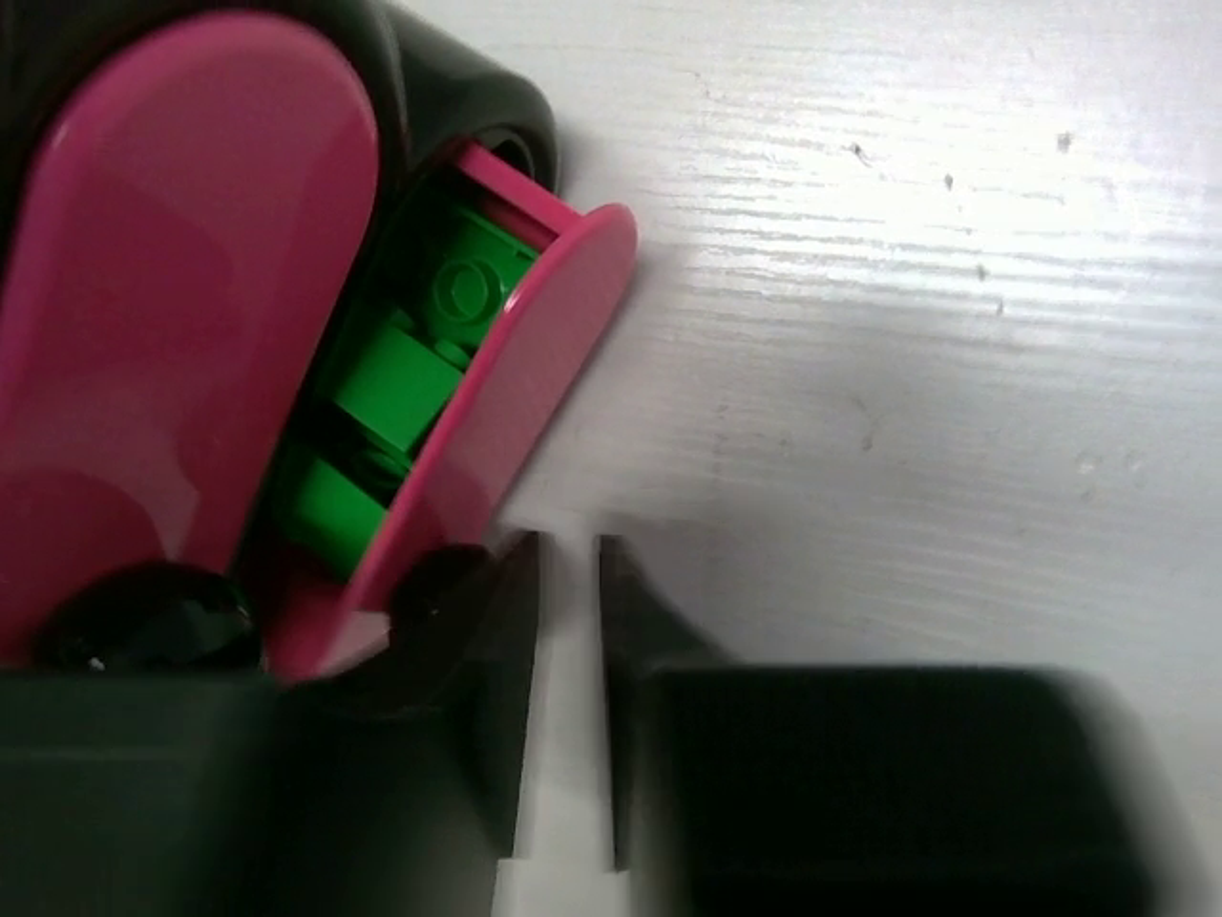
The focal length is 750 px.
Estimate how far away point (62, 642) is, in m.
0.095
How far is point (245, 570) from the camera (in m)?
0.141
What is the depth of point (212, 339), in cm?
9.5
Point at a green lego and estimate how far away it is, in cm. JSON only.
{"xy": [447, 268], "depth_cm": 13.0}
